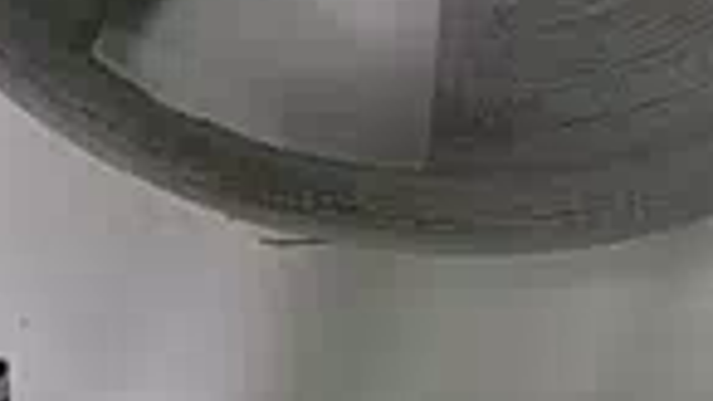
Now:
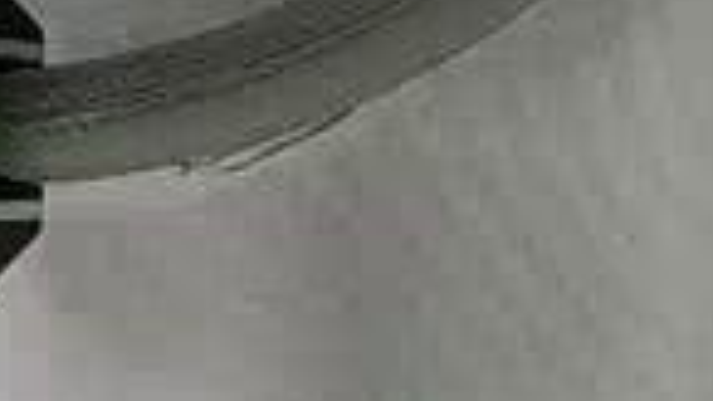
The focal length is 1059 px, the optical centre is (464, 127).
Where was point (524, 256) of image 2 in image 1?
[468, 331]
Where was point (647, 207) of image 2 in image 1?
[569, 330]
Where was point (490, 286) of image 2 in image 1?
[435, 342]
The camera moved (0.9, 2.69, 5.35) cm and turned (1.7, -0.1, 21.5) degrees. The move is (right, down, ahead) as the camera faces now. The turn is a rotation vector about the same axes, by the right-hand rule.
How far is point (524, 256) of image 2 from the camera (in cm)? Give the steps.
In image 1: (468, 331)
Lens distortion: small
Without the rotation = (468, 331) rotated by (-1.7, 0.1, -21.5) degrees = (551, 347)
Shift in y = 347 − 256 = 91 px
Pixels from centre = 347 − 127 = 220 px
Depth = (focal length × move down − pixels from centre × move ahead) ÷ shift = (1059 × 2.69 − 220 × 5.35) ÷ 91 = (2848.71 − 1177) ÷ 91 = 1671.71 ÷ 91 = 18.4 cm
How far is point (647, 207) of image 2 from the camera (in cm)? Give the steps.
In image 1: (569, 330)
Lens distortion: small
Without the rotation = (569, 330) rotated by (-1.7, 0.1, -21.5) degrees = (645, 309)
Shift in y = 309 − 207 = 102 px
Pixels from centre = 309 − 127 = 182 px
Depth = (focal length × move down − pixels from centre × move ahead) ÷ shift = (1059 × 2.69 − 182 × 5.35) ÷ 102 = (2848.71 − 973.7) ÷ 102 = 1875.01 ÷ 102 = 18.4 cm
